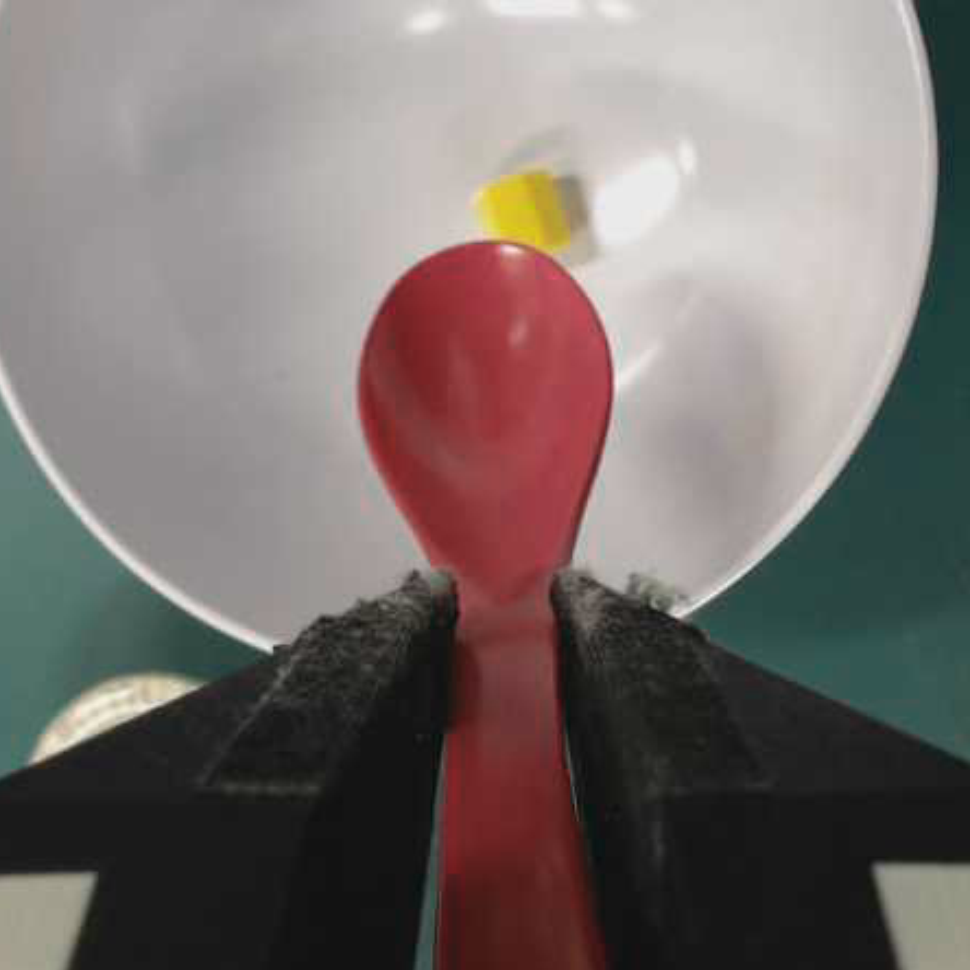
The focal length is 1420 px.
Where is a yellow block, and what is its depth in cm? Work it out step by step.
Pixel: (518, 206)
Endpoints: (483, 228), (560, 203)
Apparent size = sqrt((560 - 483)^2 + (228 - 203)^2) = 81 px
Actual size ≈ 1.4 cm
Distance = focal length * actual size / apparent size = 1420 * 1.4 / 81 = 24.5 cm
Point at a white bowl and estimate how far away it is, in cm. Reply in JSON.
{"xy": [202, 184], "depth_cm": 24.9}
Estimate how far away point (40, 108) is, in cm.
22.3
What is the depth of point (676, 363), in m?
0.26
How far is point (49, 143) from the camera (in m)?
0.23
